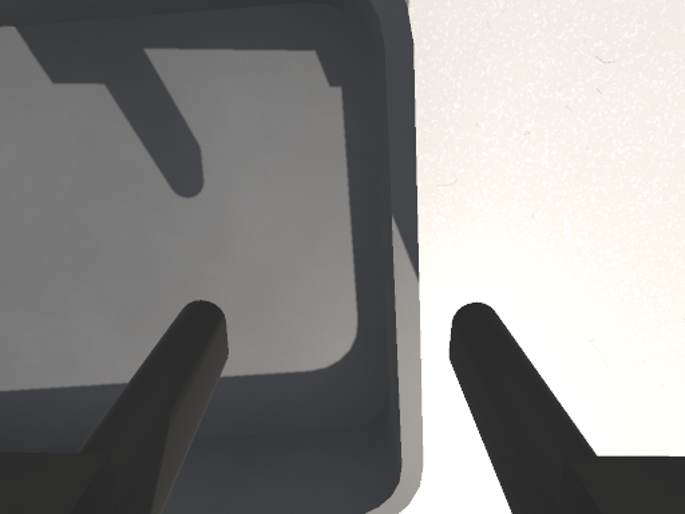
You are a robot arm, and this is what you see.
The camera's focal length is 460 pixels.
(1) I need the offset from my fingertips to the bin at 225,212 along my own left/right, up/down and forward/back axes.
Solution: left 45 mm, then up 22 mm, then forward 59 mm
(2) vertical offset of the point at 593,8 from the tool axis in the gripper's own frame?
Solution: up 95 mm
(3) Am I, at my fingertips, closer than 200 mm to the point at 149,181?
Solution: yes
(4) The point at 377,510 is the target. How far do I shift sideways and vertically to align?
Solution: right 14 mm, then down 76 mm
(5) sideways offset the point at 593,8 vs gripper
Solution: right 90 mm
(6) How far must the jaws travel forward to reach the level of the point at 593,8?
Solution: about 65 mm
